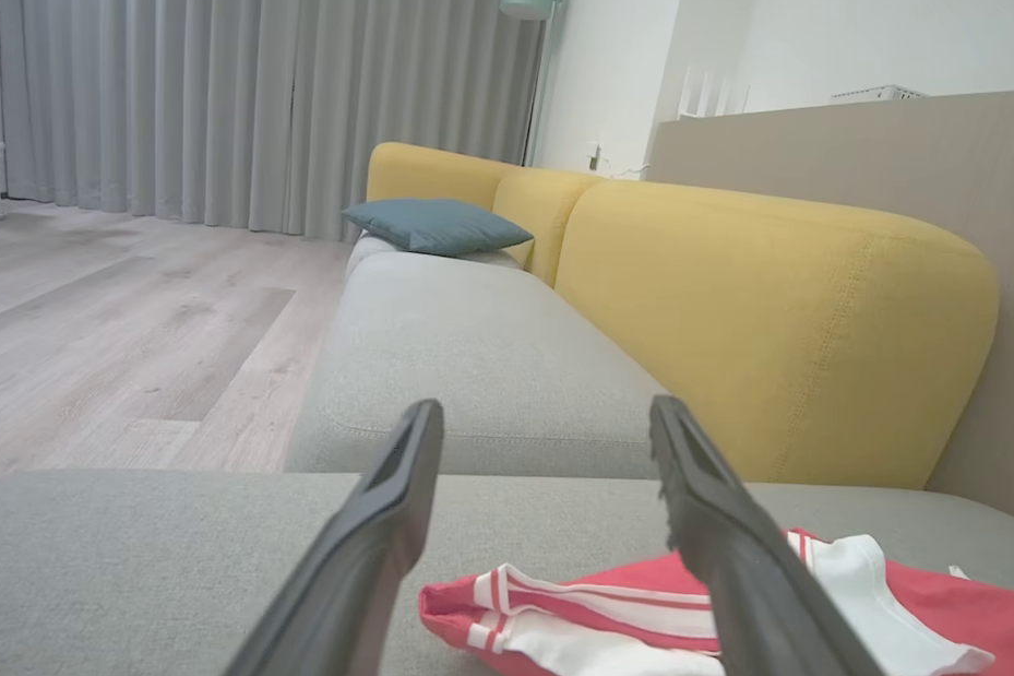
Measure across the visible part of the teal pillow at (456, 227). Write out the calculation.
Physical size ≈ 52.8 cm
Edge pixels: (360, 227), (520, 227)
Size in the image = 520 − 360 = 160 px
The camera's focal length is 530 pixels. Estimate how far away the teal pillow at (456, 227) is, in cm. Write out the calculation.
Distance = focal length × physical size / size in the image = 530 × 52.8 / 160 = 174.9 cm
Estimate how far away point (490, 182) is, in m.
2.743
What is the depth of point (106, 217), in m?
2.917
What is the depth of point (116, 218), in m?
2.917
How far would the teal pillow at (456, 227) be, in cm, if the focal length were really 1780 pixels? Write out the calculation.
Distance = focal length × physical size / size in the image = 1780 × 52.8 / 160 = 587.4 cm
